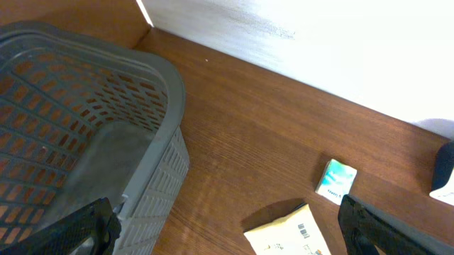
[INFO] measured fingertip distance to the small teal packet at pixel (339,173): 43cm.
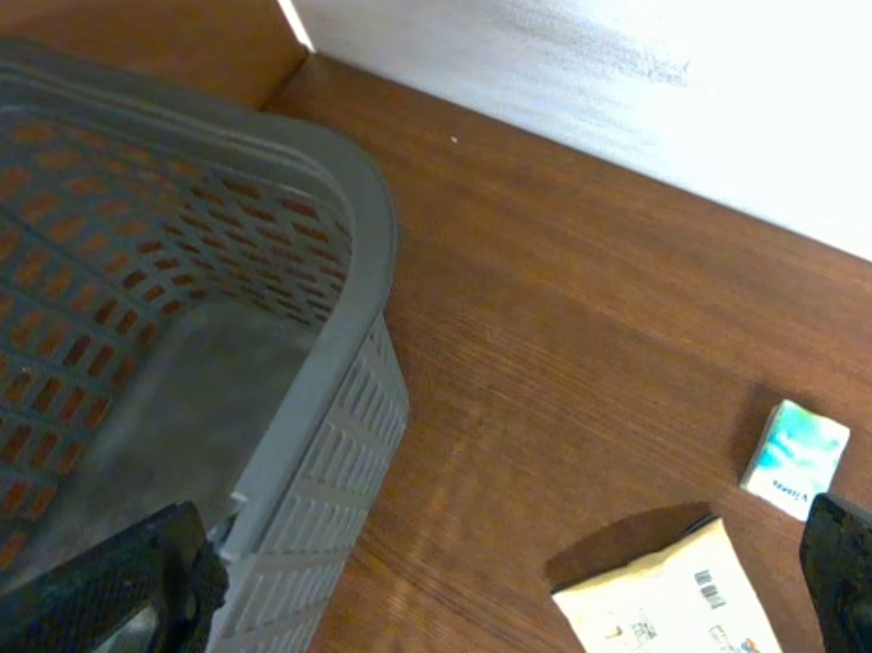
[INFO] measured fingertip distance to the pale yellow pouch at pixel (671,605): 38cm.
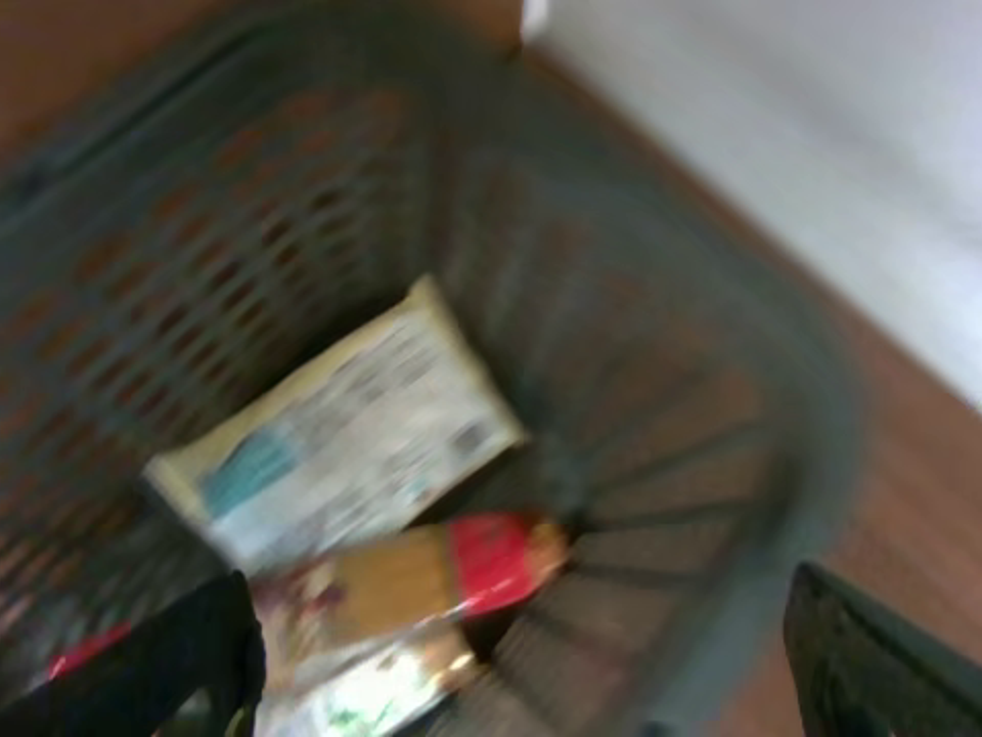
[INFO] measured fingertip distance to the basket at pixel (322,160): 31cm.
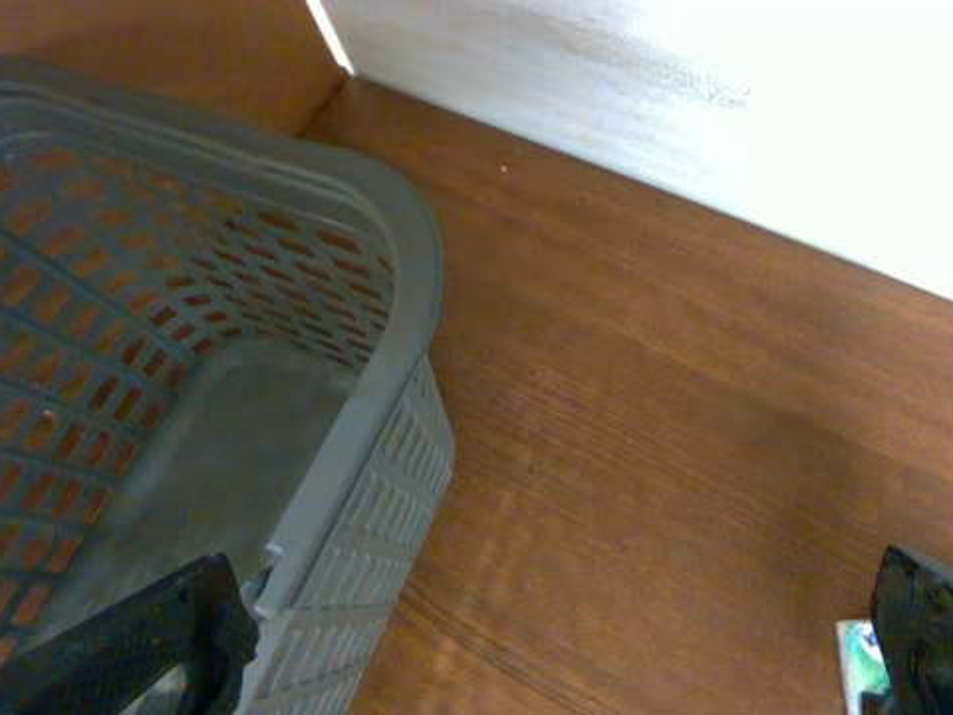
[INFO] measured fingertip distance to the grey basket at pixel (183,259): 43cm.
